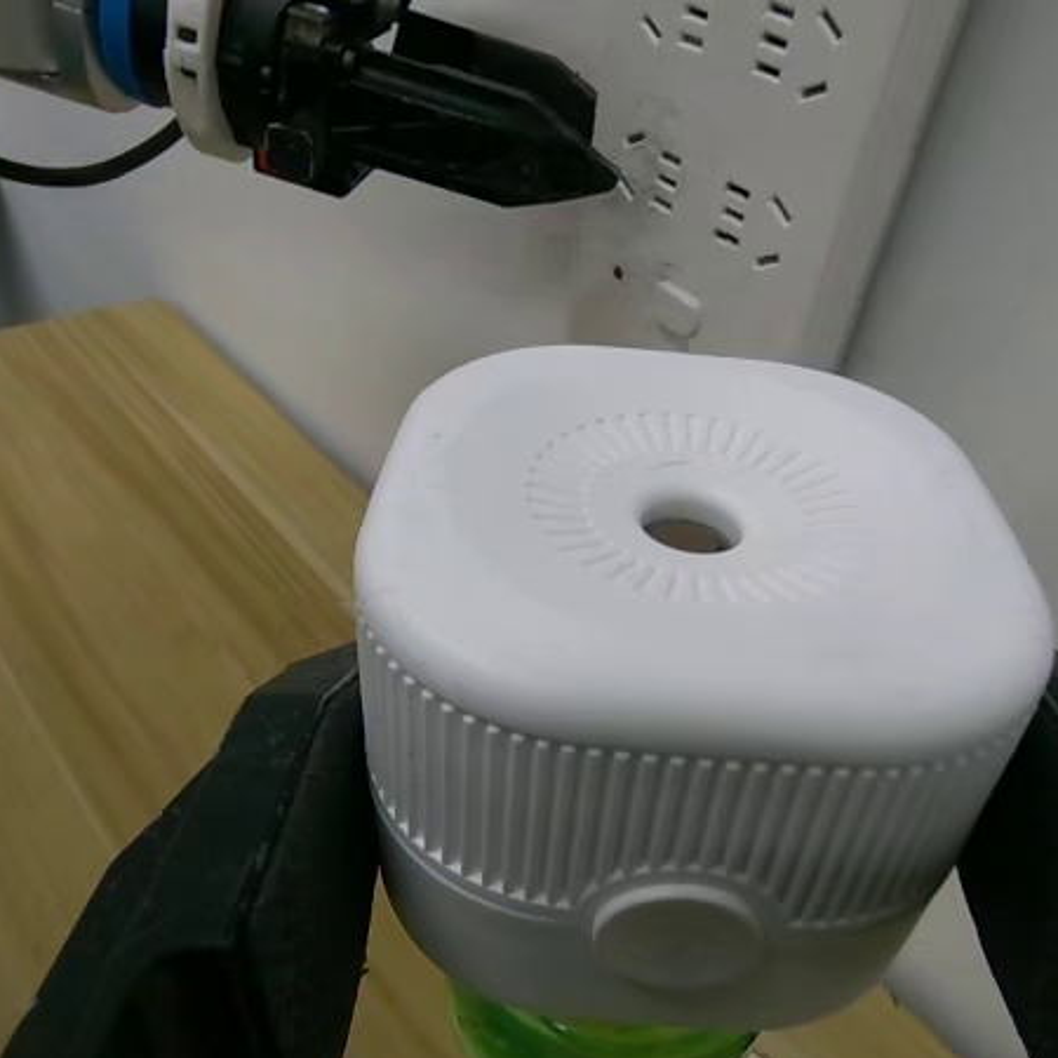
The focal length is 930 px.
The true width of the heater is 5 centimeters.
Looking at the heater and the bottle, the one further back is the bottle.
Going straight from the heater to the bottle covers 5 centimeters.
